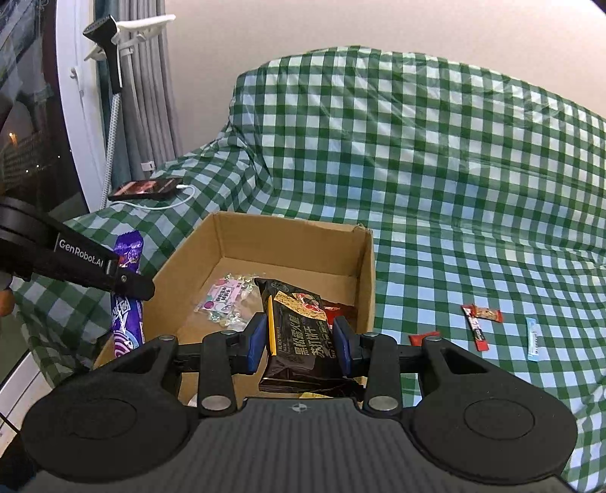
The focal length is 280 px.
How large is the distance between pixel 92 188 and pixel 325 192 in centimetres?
95.8

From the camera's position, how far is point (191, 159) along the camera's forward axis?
61.5 cm

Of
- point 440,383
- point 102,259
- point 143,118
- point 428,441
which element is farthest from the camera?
point 143,118

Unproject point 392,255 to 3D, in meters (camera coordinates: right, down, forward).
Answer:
(0.198, 0.002, 0.589)

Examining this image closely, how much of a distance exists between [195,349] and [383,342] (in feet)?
0.210

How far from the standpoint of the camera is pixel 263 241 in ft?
1.645

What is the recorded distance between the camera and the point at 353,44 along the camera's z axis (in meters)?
0.654

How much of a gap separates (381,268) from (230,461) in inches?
21.58

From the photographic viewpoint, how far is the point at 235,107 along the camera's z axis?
2.226ft

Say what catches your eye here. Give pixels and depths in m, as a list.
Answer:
- black cracker pack (299, 333): 0.130 m

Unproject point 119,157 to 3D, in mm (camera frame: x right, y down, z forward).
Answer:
(-597, -317, 760)

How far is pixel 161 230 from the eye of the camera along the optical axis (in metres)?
0.446

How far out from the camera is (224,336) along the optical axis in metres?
0.093

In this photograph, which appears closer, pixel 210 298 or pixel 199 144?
pixel 210 298

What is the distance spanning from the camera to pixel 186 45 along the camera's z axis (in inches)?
30.88

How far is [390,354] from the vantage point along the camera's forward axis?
3.18 inches

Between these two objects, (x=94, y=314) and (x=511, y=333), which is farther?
(x=511, y=333)

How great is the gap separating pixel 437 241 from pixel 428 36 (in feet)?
1.934
